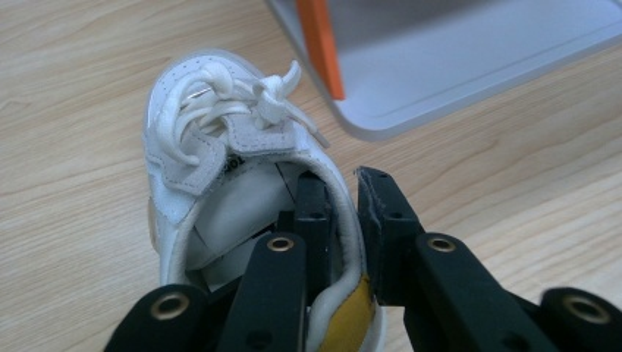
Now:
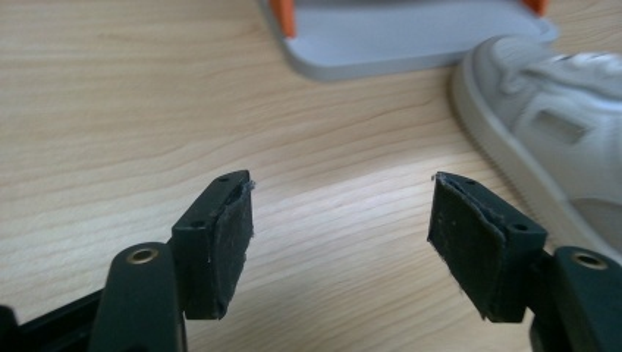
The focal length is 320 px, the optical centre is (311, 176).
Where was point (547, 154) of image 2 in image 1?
out of view
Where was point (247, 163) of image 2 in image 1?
hidden
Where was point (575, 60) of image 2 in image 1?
out of view
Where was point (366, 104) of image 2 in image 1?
[429, 161]
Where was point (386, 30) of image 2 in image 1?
[438, 59]
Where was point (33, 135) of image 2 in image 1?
[128, 262]
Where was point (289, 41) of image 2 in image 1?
[339, 104]
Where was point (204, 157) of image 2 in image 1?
hidden
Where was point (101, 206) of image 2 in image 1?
hidden
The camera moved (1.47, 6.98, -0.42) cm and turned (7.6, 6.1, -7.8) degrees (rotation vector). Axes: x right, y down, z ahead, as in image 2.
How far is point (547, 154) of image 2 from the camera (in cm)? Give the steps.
Same point in image 1: out of view, so can't triangulate
Depth ≈ 15.8 cm
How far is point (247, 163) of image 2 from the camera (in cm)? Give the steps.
Same point in image 1: hidden, so can't triangulate
Depth ≈ 16.2 cm
